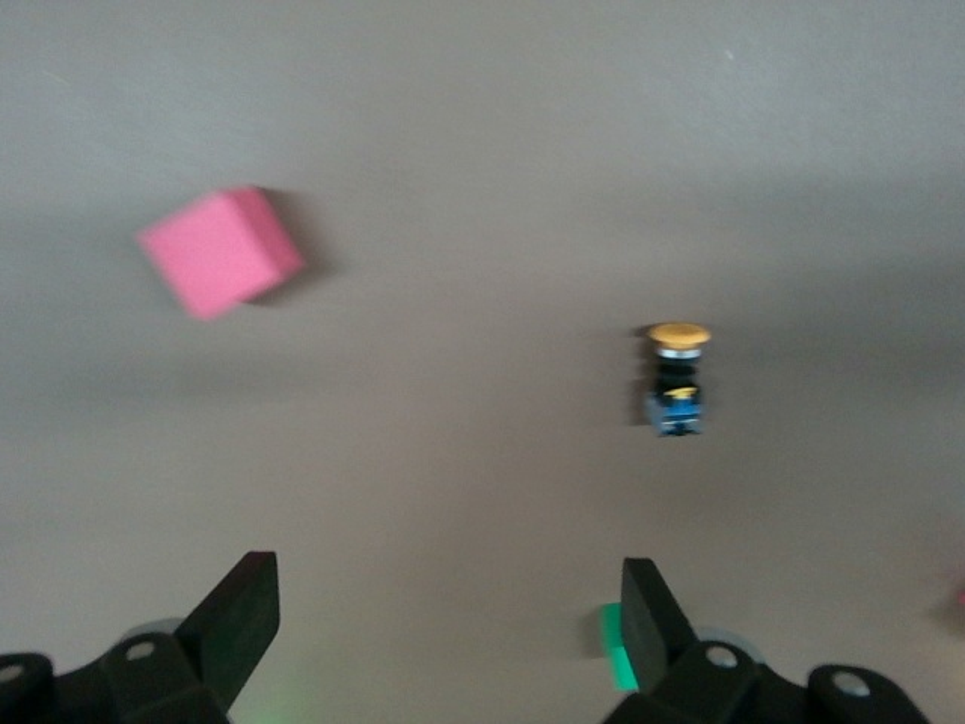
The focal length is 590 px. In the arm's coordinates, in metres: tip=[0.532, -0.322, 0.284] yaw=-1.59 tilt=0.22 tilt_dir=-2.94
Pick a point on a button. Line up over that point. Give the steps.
Button: pixel (679, 379)
Spot straight below the gripper: (454, 339)
Gap right in the image ≈ 0.163 m
Gap up in the image ≈ -0.029 m
Image right, in the arm's axes = (cos(yaw), sin(yaw)) = (cos(-1.59), sin(-1.59)) = (-0.019, -1.000)
Image up, in the arm's axes = (-sin(yaw), cos(yaw)) = (1.000, -0.019)
Move = gap right * image right + gap up * image up = 0.163 * (-0.019, -1.000) + (-0.029) * (1.000, -0.019) = (-0.032, -0.162) m
Goal = tip + move = (0.532, -0.322) + (-0.032, -0.162) = (0.500, -0.484) m
Distance to move = sqrt((-0.032)^2 + (-0.162)^2) = 0.165 m
Lined up before moving (within 0.02 m)? 0.165 >= 0.02, so no
